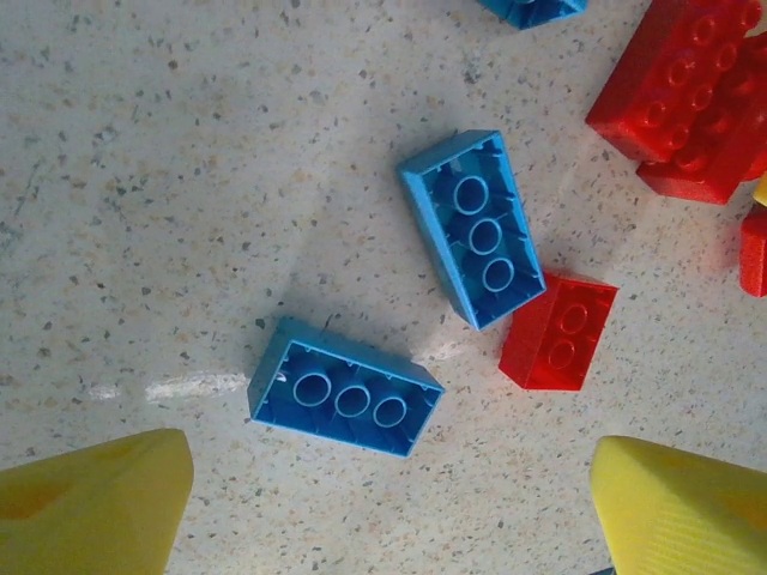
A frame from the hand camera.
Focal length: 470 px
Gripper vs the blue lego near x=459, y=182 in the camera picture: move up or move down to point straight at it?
Up.
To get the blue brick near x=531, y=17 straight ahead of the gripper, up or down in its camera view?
Up.
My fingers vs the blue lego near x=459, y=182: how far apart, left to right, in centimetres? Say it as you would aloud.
Right by two centimetres.
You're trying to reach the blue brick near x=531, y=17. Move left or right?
Right.
